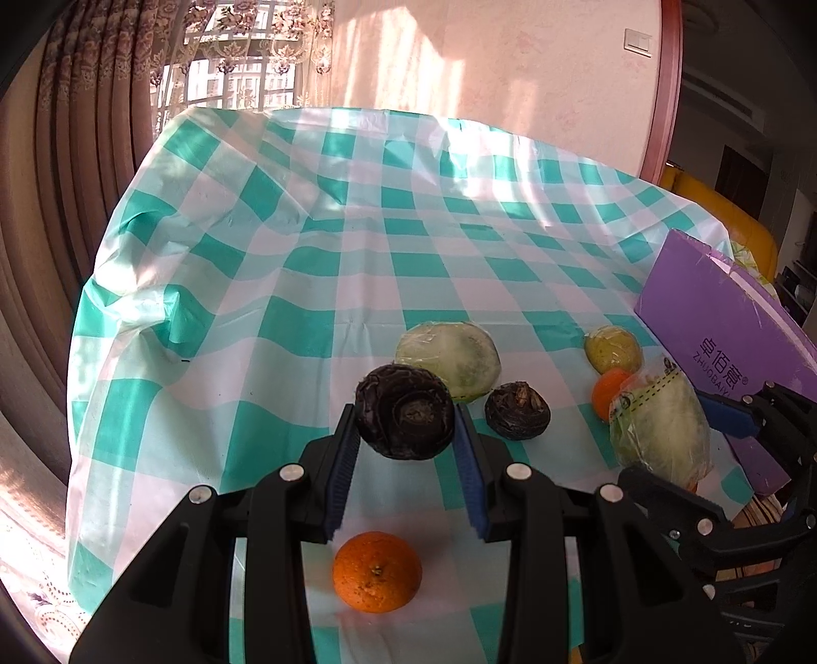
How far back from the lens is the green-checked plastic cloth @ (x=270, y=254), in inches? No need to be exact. 13
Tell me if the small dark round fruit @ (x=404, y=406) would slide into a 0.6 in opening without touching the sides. No
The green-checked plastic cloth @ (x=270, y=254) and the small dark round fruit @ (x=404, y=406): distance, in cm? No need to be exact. 28
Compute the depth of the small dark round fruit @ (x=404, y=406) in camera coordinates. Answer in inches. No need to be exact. 4
